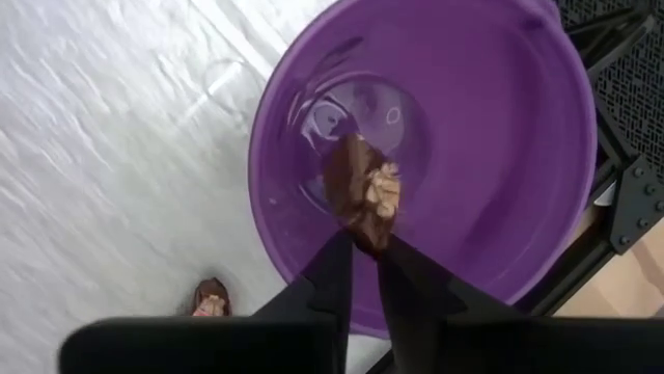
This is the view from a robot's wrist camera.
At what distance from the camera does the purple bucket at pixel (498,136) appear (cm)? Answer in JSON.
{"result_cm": 17.3}
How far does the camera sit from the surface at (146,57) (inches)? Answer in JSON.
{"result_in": 8.3}
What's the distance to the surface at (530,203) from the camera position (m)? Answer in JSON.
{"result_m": 0.160}
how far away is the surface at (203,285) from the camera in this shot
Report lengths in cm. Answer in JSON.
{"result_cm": 23.4}
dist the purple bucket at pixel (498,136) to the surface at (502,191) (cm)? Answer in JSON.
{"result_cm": 2.8}
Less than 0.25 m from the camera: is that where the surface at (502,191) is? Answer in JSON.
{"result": true}
